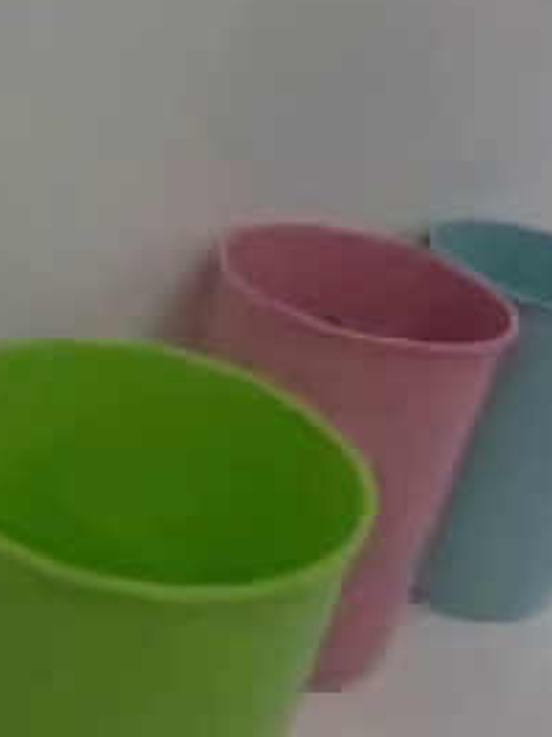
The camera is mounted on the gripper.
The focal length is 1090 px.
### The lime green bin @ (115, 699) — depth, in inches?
12.8 inches

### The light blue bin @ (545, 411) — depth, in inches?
25.7 inches

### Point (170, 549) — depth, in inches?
18.4 inches

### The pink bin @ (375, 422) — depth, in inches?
21.4 inches

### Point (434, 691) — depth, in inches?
25.7 inches

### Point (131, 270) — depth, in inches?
23.3 inches

